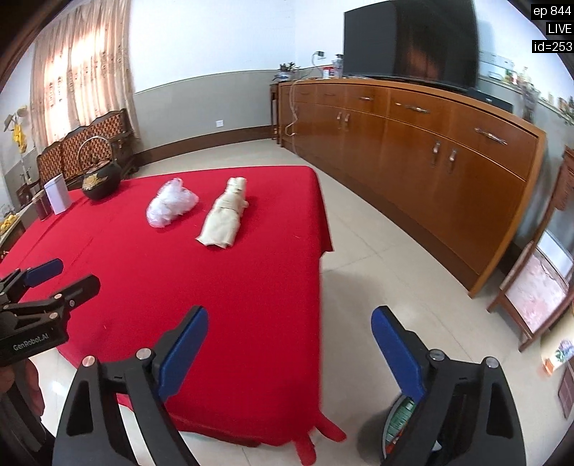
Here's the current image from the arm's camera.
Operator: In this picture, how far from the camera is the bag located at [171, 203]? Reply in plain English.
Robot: The distance from the camera to the bag located at [171, 203] comes out to 12.8 inches.
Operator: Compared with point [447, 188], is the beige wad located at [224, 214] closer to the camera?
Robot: Yes
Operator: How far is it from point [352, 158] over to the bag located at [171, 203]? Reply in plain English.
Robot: The straight-line distance between point [352, 158] and the bag located at [171, 203] is 49.1 inches.
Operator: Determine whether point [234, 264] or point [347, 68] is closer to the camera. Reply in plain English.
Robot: Between point [234, 264] and point [347, 68], the one that comes first in depth is point [234, 264].
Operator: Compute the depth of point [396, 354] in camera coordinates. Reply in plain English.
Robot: Measured from the camera, point [396, 354] is 3.1 inches away.
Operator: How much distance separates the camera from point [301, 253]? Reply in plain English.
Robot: Point [301, 253] has a depth from the camera of 10.8 inches.
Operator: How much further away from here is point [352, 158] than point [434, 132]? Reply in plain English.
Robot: The depth of point [352, 158] exceeds that of point [434, 132] by 23.6 inches.
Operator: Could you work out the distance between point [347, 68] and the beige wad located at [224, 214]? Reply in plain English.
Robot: The 3D distance between point [347, 68] and the beige wad located at [224, 214] comes to 71.2 inches.
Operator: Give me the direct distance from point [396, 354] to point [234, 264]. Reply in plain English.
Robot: The estimated distance from point [234, 264] to point [396, 354] is 8.5 inches.
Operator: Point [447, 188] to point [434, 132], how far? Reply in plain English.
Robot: Between point [447, 188] and point [434, 132], the distance is 9.8 inches.
